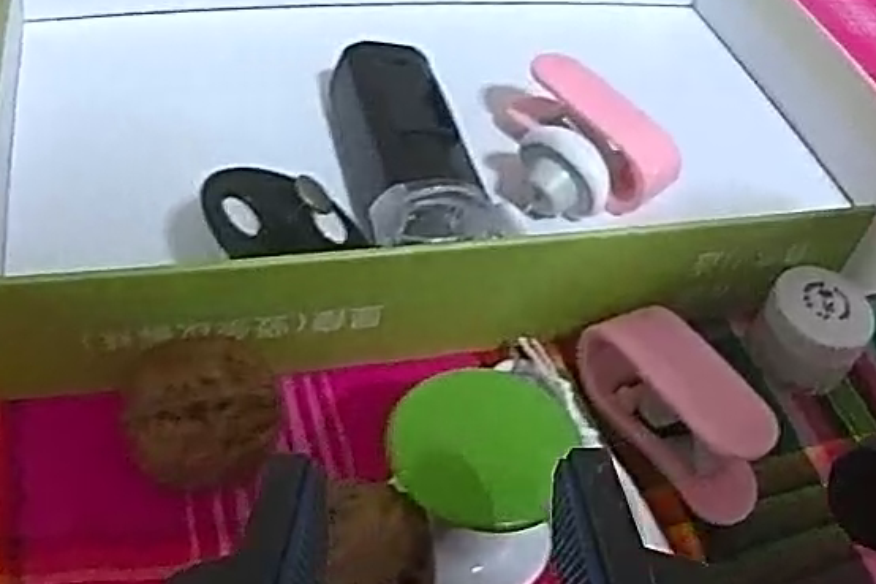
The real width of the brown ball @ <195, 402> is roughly 0.028 metres.
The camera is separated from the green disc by 0.161 metres.
